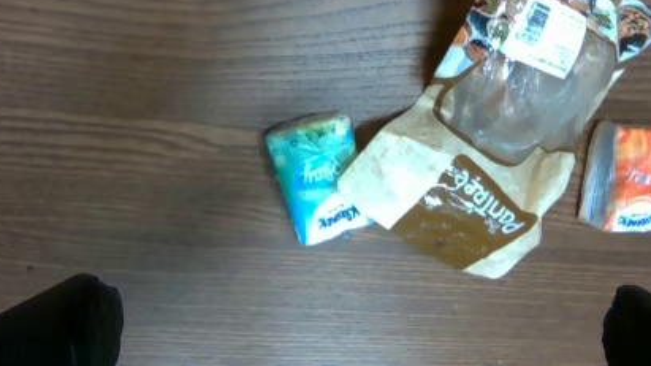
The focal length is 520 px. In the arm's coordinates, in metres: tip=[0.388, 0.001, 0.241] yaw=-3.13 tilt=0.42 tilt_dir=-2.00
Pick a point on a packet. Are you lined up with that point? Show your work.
Packet: pixel (312, 144)
Going straight down, the gripper lands at: (289, 154)
Error right in the picture ≈ 0.014 m
Error up in the picture ≈ 0.006 m
Picture right, in the arm's axes = (cos(yaw), sin(yaw)) = (cos(-3.13), sin(-3.13)) = (-1.000, -0.012)
Picture up, in the arm's axes = (-sin(yaw), cos(yaw)) = (0.012, -1.000)
Move = error right * picture right + error up * picture up = 0.014 * (-1.000, -0.012) + 0.006 * (0.012, -1.000) = (-0.014, -0.006) m
Goal = tip + move = (0.388, 0.001) + (-0.014, -0.006) = (0.374, -0.005) m
Distance to move = sqrt((-0.014)^2 + (-0.006)^2) = 0.015 m
Lined up (within 0.02 m)? 0.015 < 0.02, so yes
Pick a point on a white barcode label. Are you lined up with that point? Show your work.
White barcode label: pixel (548, 29)
Going straight down, the gripper lands at: (289, 154)
Error right in the picture ≈ 0.144 m
Error up in the picture ≈ 0.075 m
Picture right, in the arm's axes = (cos(yaw), sin(yaw)) = (cos(-3.13), sin(-3.13)) = (-1.000, -0.012)
Picture up, in the arm's axes = (-sin(yaw), cos(yaw)) = (0.012, -1.000)
Move = error right * picture right + error up * picture up = 0.144 * (-1.000, -0.012) + 0.075 * (0.012, -1.000) = (-0.143, -0.077) m
Goal = tip + move = (0.388, 0.001) + (-0.143, -0.077) = (0.245, -0.076) m
Distance to move = sqrt((-0.143)^2 + (-0.077)^2) = 0.162 m
Lined up (within 0.02 m)? 0.162 >= 0.02, so no
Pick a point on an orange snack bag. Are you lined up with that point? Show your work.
Orange snack bag: pixel (629, 165)
Going straight down, the gripper lands at: (289, 154)
Error right in the picture ≈ 0.230 m
Error up in the picture ≈ -0.010 m
Picture right, in the arm's axes = (cos(yaw), sin(yaw)) = (cos(-3.13), sin(-3.13)) = (-1.000, -0.012)
Picture up, in the arm's axes = (-sin(yaw), cos(yaw)) = (0.012, -1.000)
Move = error right * picture right + error up * picture up = 0.230 * (-1.000, -0.012) + (-0.010) * (0.012, -1.000) = (-0.230, 0.007) m
Goal = tip + move = (0.388, 0.001) + (-0.230, 0.007) = (0.158, 0.008) m
Distance to move = sqrt((-0.230)^2 + 0.007^2) = 0.230 m
Lined up (within 0.02 m)? 0.230 >= 0.02, so no
